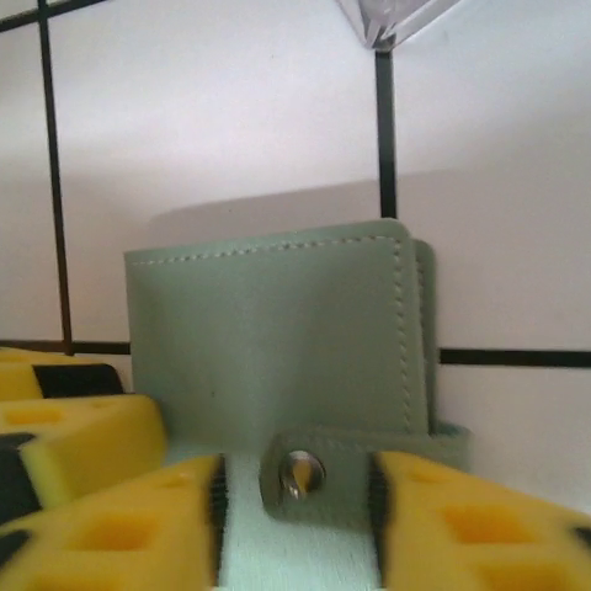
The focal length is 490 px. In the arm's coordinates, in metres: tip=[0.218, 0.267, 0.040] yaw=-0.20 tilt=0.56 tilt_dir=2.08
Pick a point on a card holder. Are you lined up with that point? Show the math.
Card holder: at (276, 333)
Spot straight below the gripper: (310, 467)
Offset right in the picture ≈ -0.009 m
Offset up in the picture ≈ 0.027 m
Picture right, in the arm's axes = (cos(yaw), sin(yaw)) = (cos(-0.20), sin(-0.20)) = (0.980, -0.199)
Picture up, in the arm's axes = (-sin(yaw), cos(yaw)) = (0.199, 0.980)
Move = offset right · picture right + offset up · picture up = -0.009 · (0.980, -0.199) + 0.027 · (0.199, 0.980) = (-0.003, 0.028) m
New position = tip + move = (0.218, 0.267) + (-0.003, 0.028) = (0.215, 0.295) m
Distance to move = √((-0.003)² + 0.028²) = 0.028 m
Lined up (within 0.02 m)? 0.028 ≥ 0.02, so no
